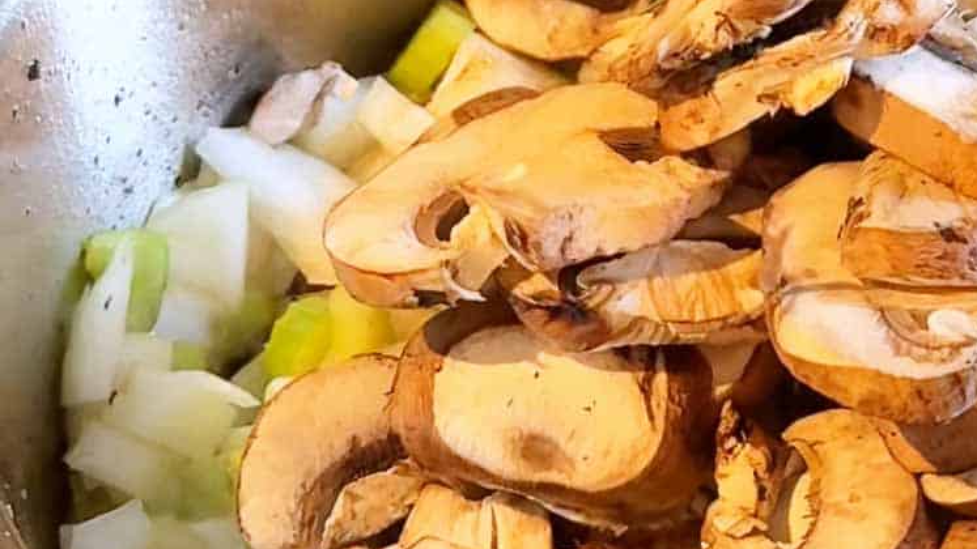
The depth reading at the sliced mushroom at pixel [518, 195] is 327mm.
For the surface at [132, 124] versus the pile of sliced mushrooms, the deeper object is the surface at [132, 124].
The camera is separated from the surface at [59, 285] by 368mm.
